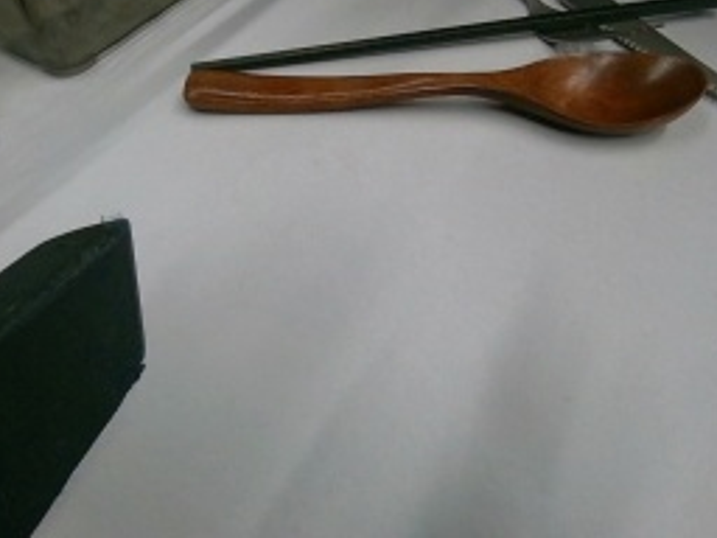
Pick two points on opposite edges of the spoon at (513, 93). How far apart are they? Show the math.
Actual span ≈ 17.9 cm
Edges: (186, 93), (701, 93)
Span in the image = 701 − 186 = 515 px
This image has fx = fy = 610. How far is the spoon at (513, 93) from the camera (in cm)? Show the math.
Depth = focal length × actual span ÷ span in the image = 610 × 17.9 ÷ 515 = 21.2 cm
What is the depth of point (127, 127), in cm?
20.5
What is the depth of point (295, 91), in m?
0.213
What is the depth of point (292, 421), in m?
0.145
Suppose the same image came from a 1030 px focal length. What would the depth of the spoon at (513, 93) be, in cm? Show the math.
Depth = focal length × actual span ÷ span in the image = 1030 × 17.9 ÷ 515 = 35.8 cm
